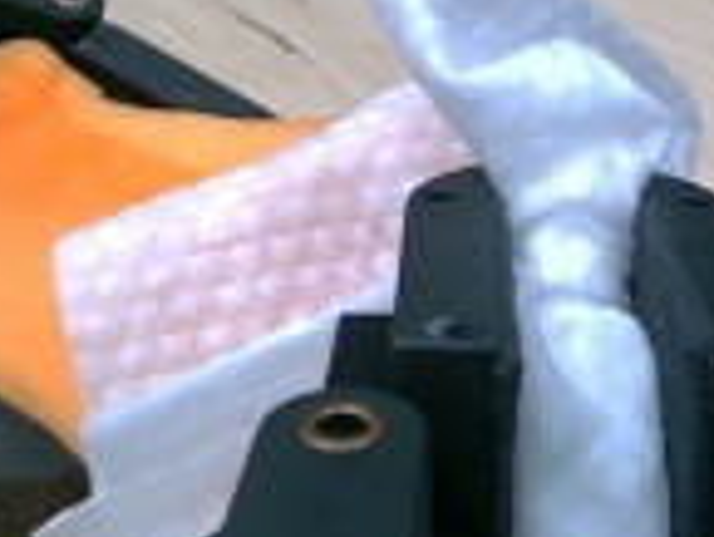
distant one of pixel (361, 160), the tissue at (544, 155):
Pixel (361, 160).
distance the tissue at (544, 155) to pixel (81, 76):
8 cm.
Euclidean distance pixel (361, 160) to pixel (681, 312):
5 cm.
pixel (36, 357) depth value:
11 cm.
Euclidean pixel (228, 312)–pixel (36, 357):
2 cm.
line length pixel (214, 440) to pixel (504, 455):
3 cm.
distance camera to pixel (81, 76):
15 cm.
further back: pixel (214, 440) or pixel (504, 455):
Pixel (214, 440).
